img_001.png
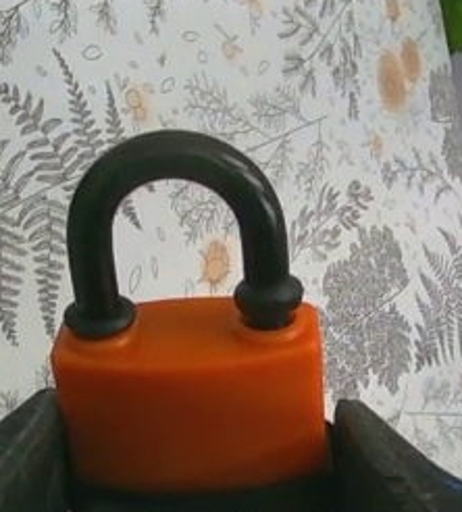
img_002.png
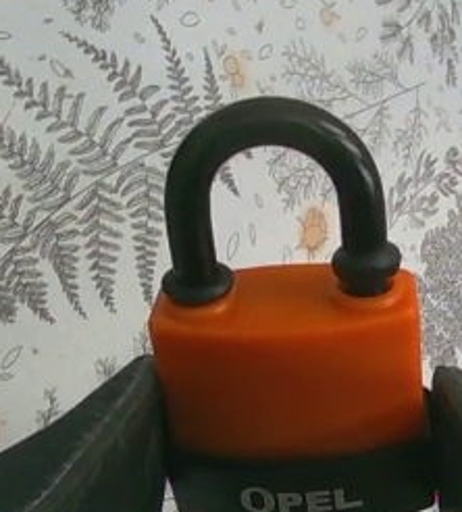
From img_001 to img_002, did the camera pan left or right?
Left.
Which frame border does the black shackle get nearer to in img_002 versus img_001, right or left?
Right.
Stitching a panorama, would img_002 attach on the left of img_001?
Yes.
